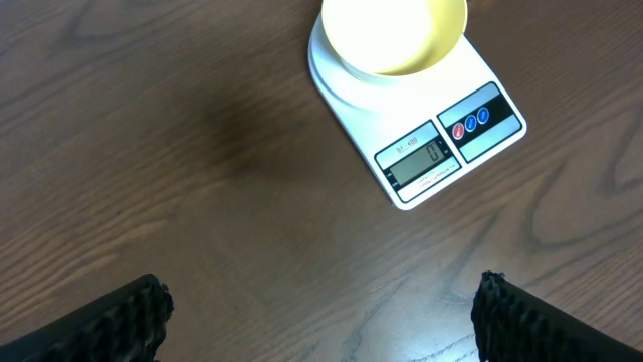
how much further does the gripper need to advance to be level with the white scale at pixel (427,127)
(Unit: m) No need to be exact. 0.23 m
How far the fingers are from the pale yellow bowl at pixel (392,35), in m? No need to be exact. 0.28 m
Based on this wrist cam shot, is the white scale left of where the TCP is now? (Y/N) N
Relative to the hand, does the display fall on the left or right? Right
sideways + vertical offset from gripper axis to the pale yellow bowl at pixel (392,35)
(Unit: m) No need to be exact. 0.06 m to the right and 0.06 m up
